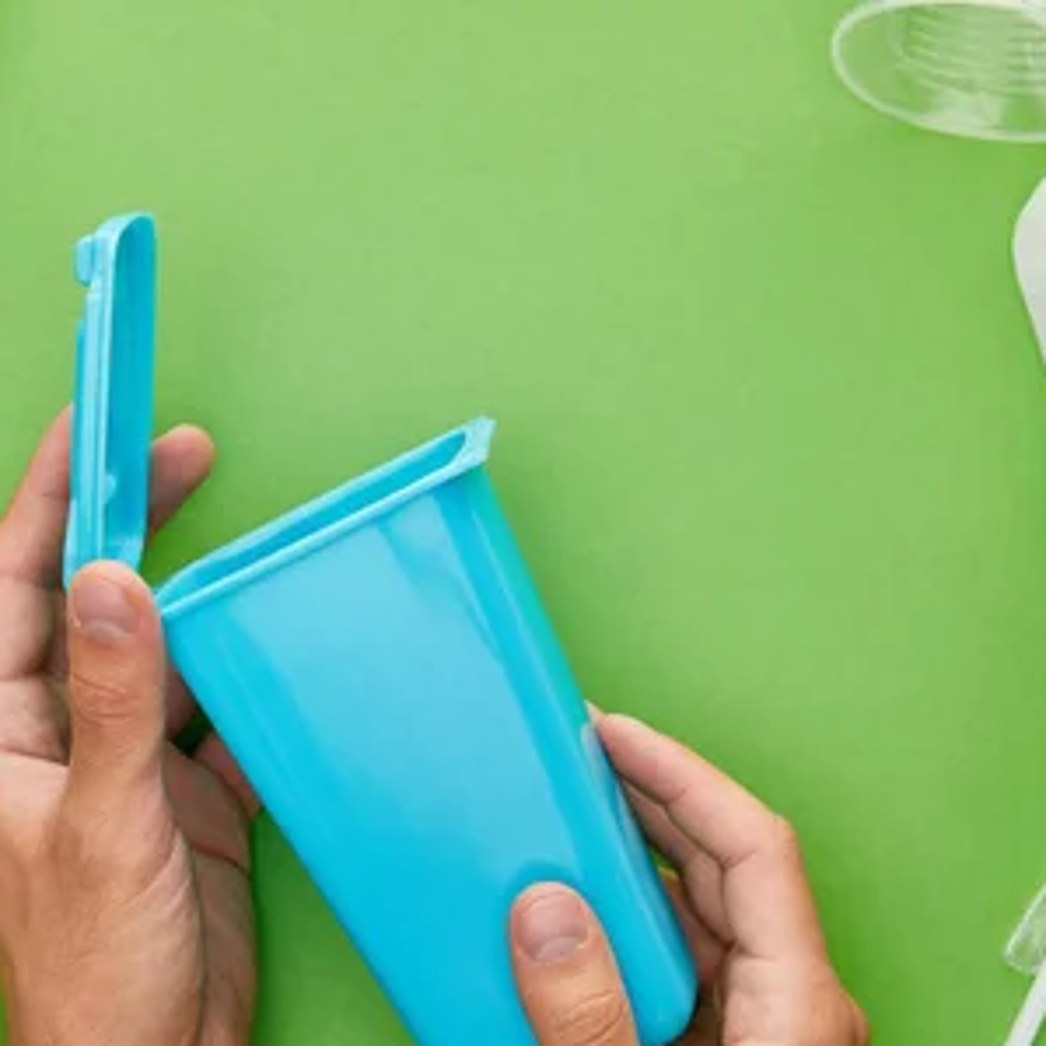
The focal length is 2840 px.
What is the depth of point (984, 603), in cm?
68.3
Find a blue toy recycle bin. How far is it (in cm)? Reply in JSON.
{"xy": [390, 711], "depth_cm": 62.2}
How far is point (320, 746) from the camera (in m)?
0.626
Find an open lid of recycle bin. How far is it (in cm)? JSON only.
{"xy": [113, 393], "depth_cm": 64.7}
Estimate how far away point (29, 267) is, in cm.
70.6
